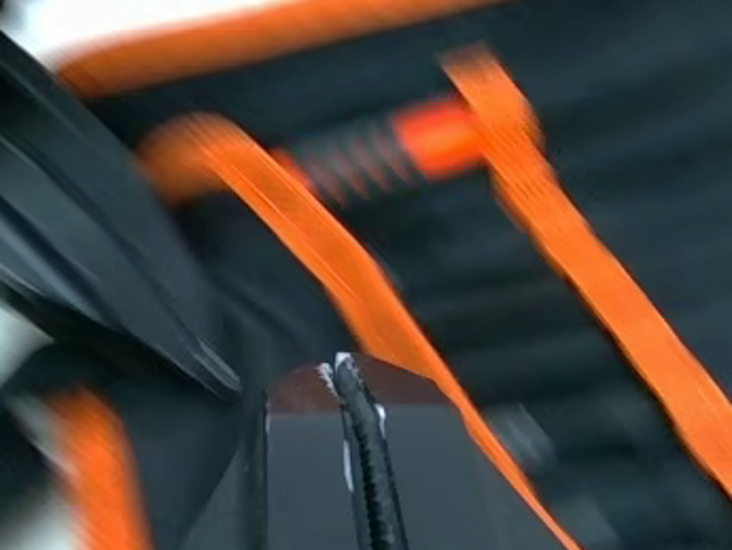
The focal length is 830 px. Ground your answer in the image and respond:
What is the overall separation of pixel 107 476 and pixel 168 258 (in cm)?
3.7

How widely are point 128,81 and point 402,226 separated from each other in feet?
0.235

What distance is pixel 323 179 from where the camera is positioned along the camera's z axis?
0.176 meters

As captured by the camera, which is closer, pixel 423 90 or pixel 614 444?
pixel 614 444

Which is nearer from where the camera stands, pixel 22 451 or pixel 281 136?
pixel 22 451

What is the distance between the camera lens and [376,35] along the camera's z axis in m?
0.201

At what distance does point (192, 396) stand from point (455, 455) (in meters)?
0.075

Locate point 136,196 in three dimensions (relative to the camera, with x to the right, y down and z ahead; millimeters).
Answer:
(-39, -13, 137)

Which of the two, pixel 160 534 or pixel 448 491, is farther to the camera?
pixel 160 534

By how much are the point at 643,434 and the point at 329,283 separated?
6.1 centimetres

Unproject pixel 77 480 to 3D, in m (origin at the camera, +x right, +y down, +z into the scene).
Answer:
(-0.047, 0.034, 0.129)

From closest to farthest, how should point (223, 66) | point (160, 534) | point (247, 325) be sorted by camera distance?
1. point (160, 534)
2. point (247, 325)
3. point (223, 66)

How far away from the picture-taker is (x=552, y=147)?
186 mm

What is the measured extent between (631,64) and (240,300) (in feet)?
0.352

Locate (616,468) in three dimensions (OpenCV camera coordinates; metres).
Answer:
(0.041, 0.032, 0.141)

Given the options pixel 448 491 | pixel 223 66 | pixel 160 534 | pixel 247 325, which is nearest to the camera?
pixel 448 491

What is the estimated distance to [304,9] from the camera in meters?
0.200

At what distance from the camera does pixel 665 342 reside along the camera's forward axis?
0.507 ft

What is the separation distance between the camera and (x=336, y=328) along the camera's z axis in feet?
0.508

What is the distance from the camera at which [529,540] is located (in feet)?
0.216

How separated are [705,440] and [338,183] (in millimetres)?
83

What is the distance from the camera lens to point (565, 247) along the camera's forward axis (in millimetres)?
168

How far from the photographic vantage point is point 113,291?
0.414 ft
